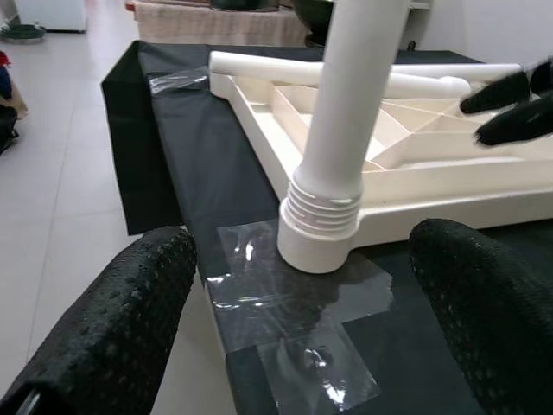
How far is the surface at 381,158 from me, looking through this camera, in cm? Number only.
33.3
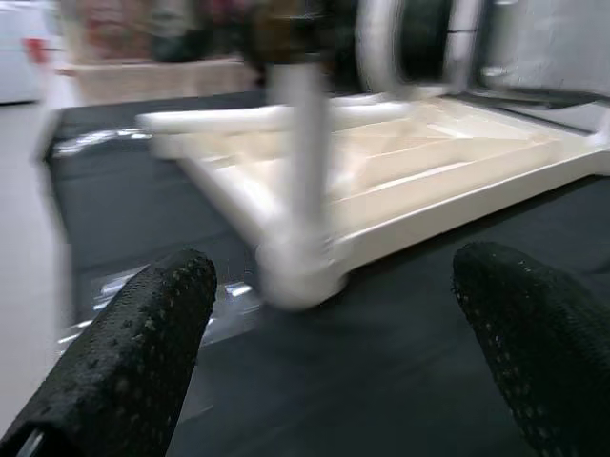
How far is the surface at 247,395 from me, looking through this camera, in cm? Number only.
21.9
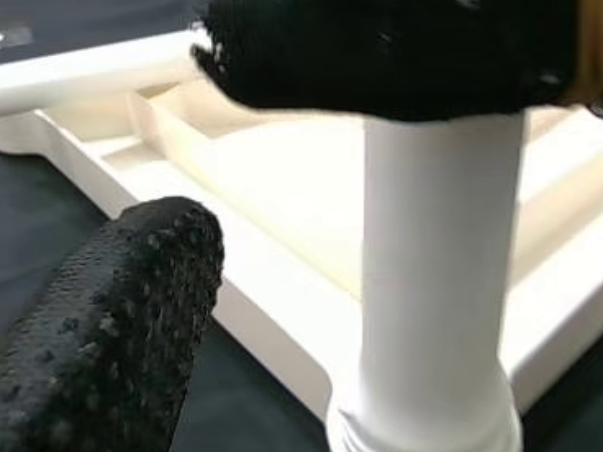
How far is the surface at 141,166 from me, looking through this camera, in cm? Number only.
37.4
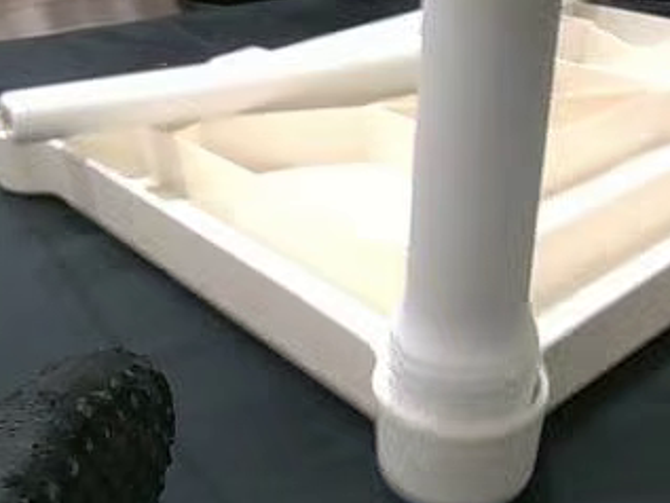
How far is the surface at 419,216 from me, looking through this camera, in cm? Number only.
22.5
